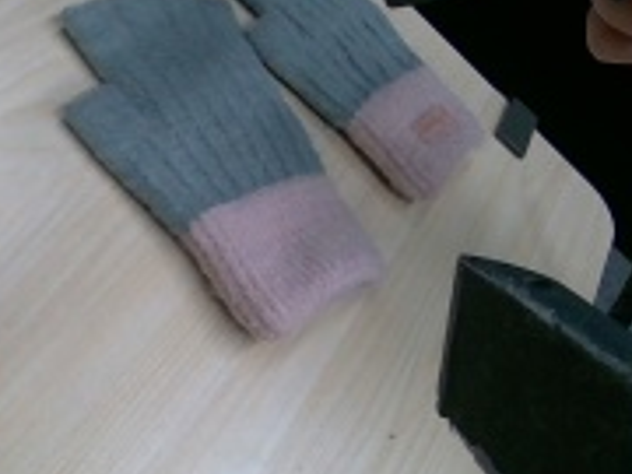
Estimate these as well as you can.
Does the camera see the point at (503, 398) from a shorter distance than the point at (22, 380)? Write 1 for yes and 0 for no.
1
closest to cam between the point at (12, 229) and the point at (282, 380)?
The point at (12, 229) is the nearer one.
Range to the point at (293, 279)? Give it in millimeters.
It's about 280 mm away.
how far between the point at (503, 398) and the point at (282, 380)
Give it in millimeters.
Looks like 195 mm.
I want to know how far the point at (577, 419) is from the camera. Give it in millimeters.
Its depth is about 82 mm.
Find the distance between the point at (215, 149) and the camera. Give it in millimeters.
Approximately 300 mm.
Any idea how far the point at (22, 380) is from the point at (293, 279)? Give it in millimeters.
104 mm
